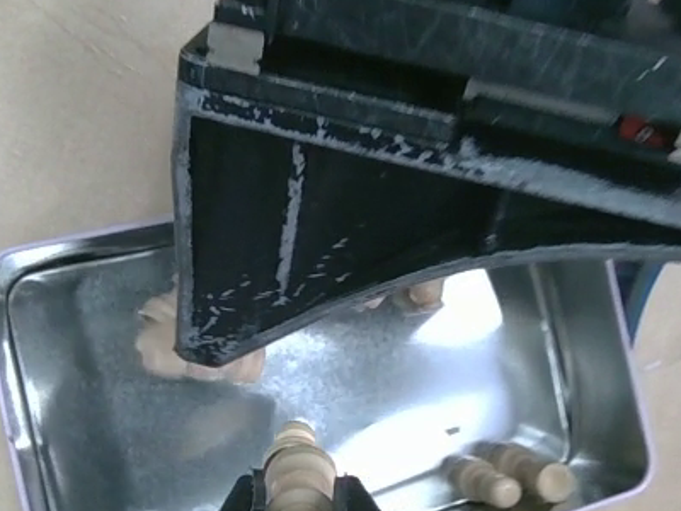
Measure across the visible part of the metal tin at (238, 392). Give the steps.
Physical span ≈ 20.6 cm
Endpoints: (1, 410), (629, 365)
Span in the image = √((629 − 1)² + (410 − 365)²) = 630 px
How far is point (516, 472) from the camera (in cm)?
26.1
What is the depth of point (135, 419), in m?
0.247
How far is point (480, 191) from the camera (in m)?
0.141
